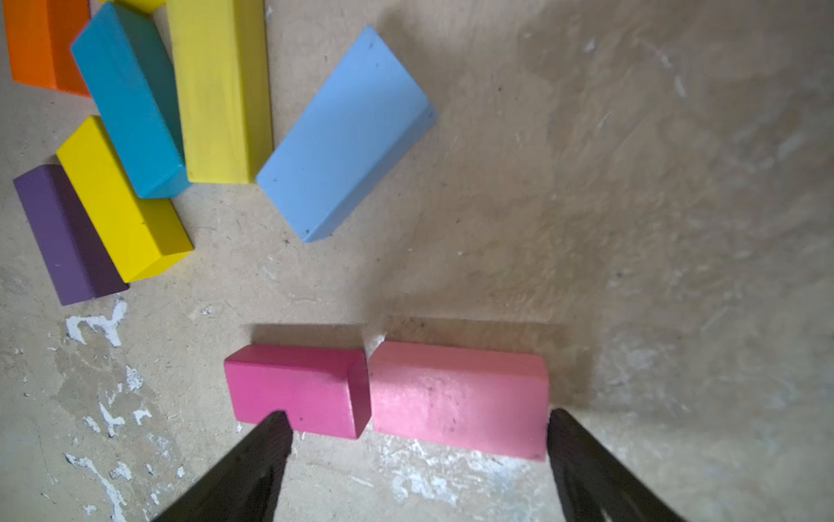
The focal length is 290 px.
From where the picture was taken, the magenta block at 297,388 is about 4.6 inches away.
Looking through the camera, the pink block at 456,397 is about 3.7 inches away.
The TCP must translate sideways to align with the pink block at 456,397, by 0.5 inches right.
